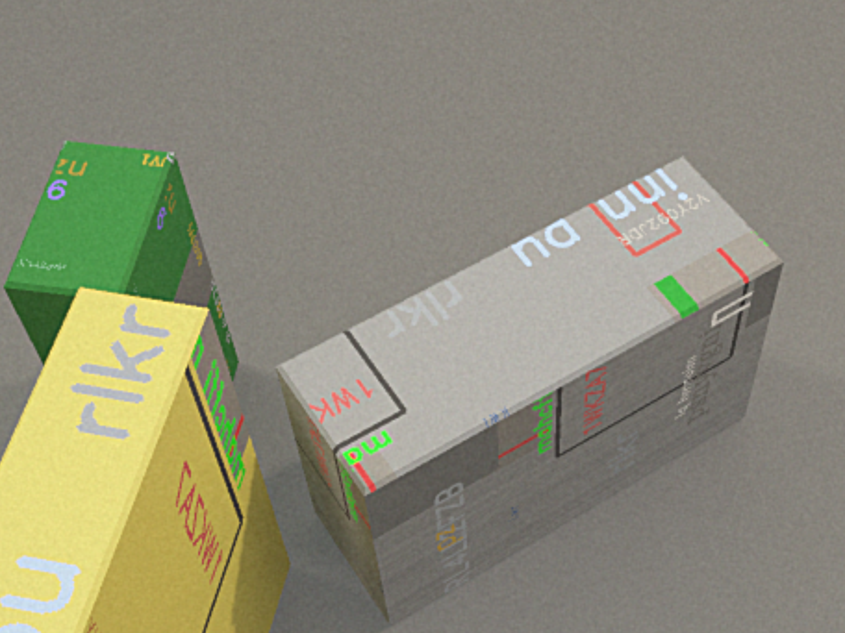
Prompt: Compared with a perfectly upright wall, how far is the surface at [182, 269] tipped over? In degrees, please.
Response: 0

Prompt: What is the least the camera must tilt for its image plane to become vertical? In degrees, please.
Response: 54

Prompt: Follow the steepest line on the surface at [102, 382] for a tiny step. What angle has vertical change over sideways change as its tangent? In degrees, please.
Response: 0

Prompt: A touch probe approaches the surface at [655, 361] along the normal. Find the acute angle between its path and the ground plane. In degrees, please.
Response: 0

